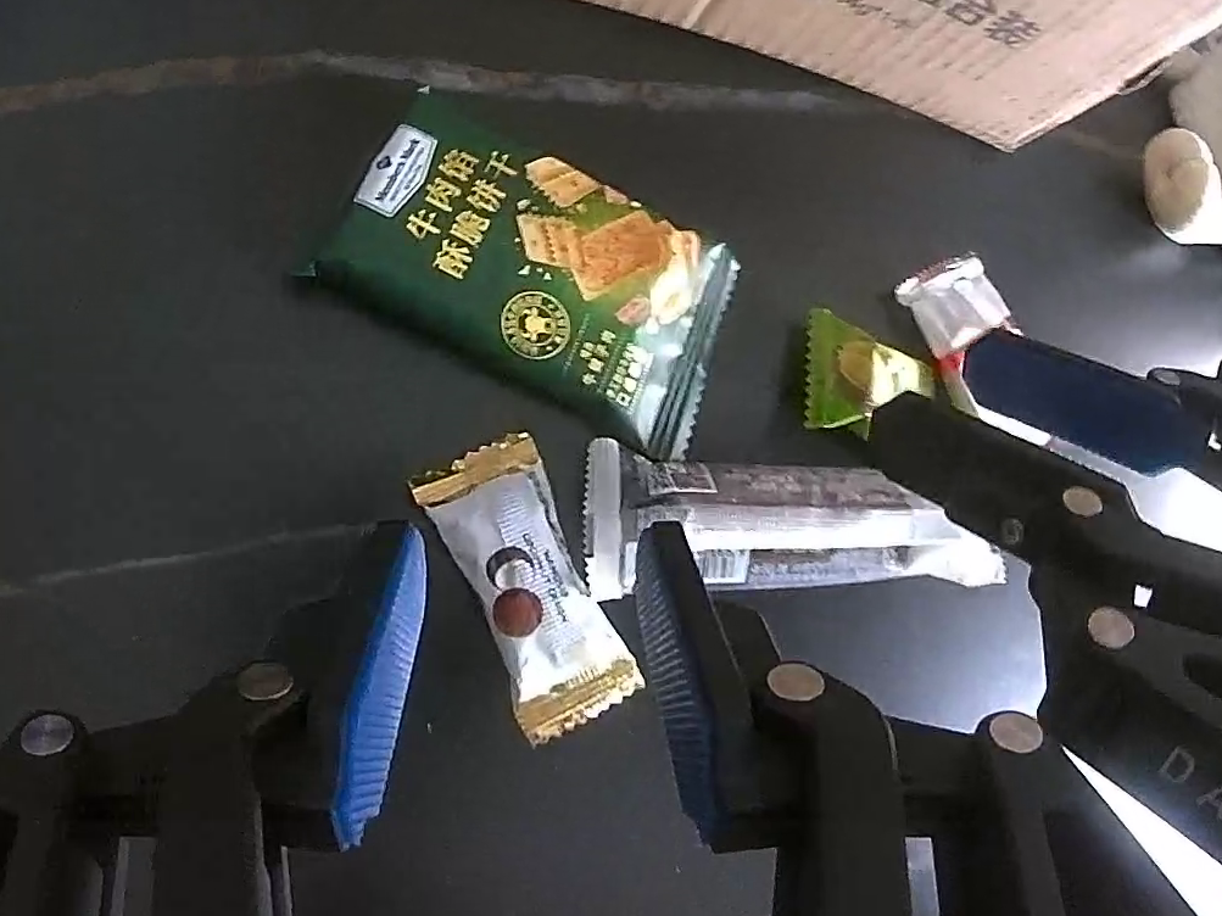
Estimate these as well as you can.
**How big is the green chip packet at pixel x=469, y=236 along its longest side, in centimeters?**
Around 8.4 cm.

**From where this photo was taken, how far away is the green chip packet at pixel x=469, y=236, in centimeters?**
Around 15.0 cm.

